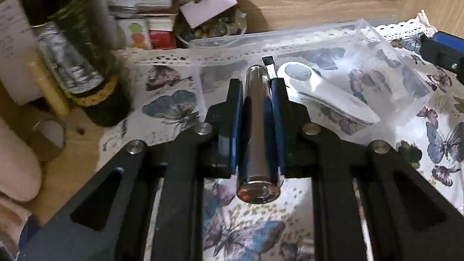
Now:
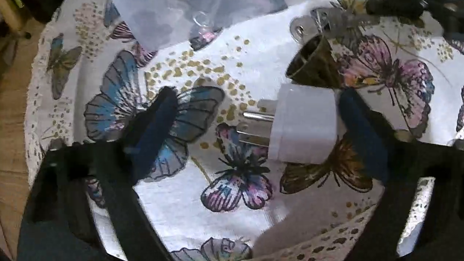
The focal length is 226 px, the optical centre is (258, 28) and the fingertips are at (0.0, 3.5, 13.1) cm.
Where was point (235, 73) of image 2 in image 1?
[293, 212]
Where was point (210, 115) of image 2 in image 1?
[276, 237]
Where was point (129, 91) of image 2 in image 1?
[216, 221]
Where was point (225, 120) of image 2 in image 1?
[285, 240]
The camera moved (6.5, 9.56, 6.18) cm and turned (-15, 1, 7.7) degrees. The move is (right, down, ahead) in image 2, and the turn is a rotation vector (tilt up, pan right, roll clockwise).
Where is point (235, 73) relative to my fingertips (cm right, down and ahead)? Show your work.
In image 1: (293, 212)
Lens distortion: too large to triangulate
Depth ≈ 14.1 cm
Right of the camera = (x - centre x) · depth / focal length = (235 - 258) · 14.1 / 226 = -1.4 cm
Down from the camera = (y - centre y) · depth / focal length = (73 - 28) · 14.1 / 226 = 2.8 cm
Offset = (right, down, depth) - fingertips = (-1.4, 2.8, 14.1) - (0.0, 3.5, 13.1) = (-1.4, -0.7, 1.0) cm
Would the fingertips close on that exact spot? maybe
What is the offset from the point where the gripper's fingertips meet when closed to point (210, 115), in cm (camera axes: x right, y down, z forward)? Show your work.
In image 1: (276, 237)
Lens distortion: too large to triangulate
Depth ≈ 12.4 cm
Right of the camera ≈ -2.8 cm
Down from the camera ≈ 5.1 cm
Offset = (right, down, depth) - fingertips = (-2.8, 5.1, 12.4) - (0.0, 3.5, 13.1) = (-2.8, 1.6, -0.7) cm
Would the fingertips close on that exact spot? maybe
